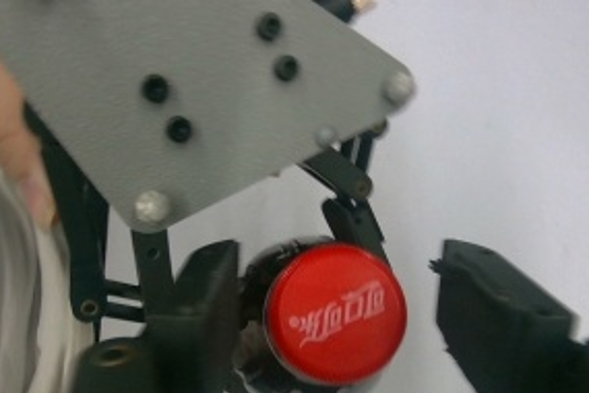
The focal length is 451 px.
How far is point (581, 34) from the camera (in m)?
0.339
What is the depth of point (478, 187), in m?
0.314
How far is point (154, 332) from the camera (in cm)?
6.9
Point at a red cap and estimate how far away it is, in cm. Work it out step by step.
Location: (335, 313)
Edge pixels: (277, 353), (394, 275)
Size in the image = √((394 - 277)² + (353 - 275)²) = 141 px
Physical size ≈ 3.3 cm
Distance from the camera = focal length × physical size / size in the image = 451 × 3.3 / 141 = 10.6 cm
